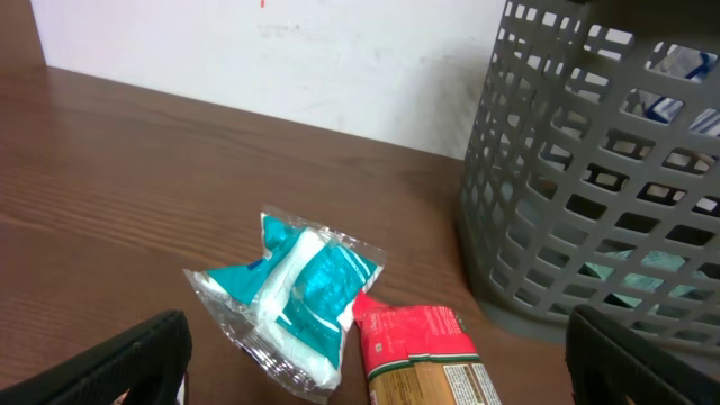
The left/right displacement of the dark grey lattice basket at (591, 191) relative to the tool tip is 13.8 centimeters to the right.
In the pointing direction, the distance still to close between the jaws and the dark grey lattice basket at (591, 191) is 12.9 centimeters.
